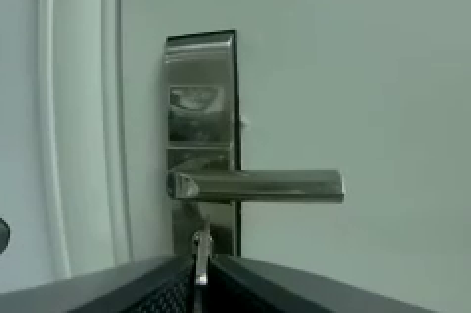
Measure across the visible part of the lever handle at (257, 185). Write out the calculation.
Physical size ≈ 12.4 cm
Edges: (169, 184), (343, 187)
Size in the image = √((343 − 169)² + (187 − 184)²) = 174 px
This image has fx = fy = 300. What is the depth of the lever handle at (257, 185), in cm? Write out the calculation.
Distance = focal length × physical size ÷ size in the image = 300 × 12.4 ÷ 174 = 21.4 cm
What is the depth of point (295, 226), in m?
0.25
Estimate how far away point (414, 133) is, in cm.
20.9
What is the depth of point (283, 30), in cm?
24.2
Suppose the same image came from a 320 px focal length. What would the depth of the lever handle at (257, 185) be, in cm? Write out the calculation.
Distance = focal length × physical size ÷ size in the image = 320 × 12.4 ÷ 174 = 22.8 cm
